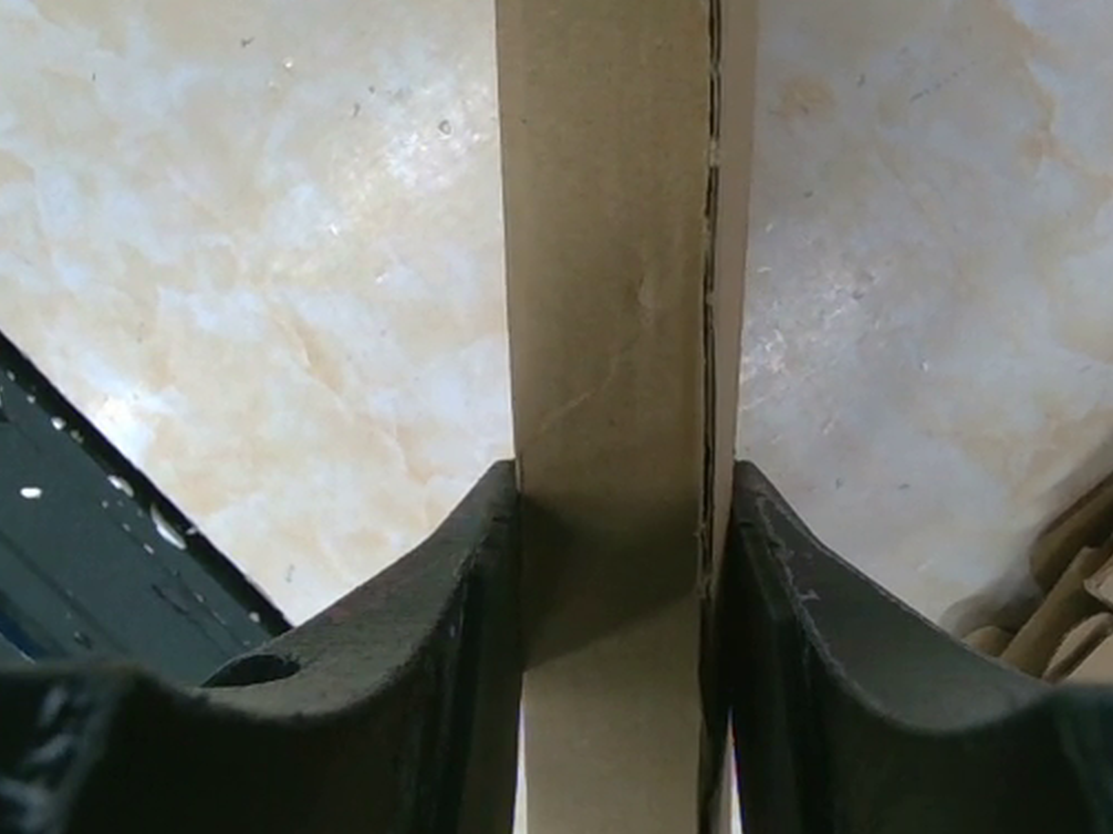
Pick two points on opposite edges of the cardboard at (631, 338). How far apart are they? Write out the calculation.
True size ≈ 2.8 cm
Endpoints: (510, 338), (737, 338)
Size in the image = 737 - 510 = 227 px
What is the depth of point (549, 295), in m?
0.12
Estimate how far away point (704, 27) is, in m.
0.10
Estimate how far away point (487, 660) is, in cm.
7.4
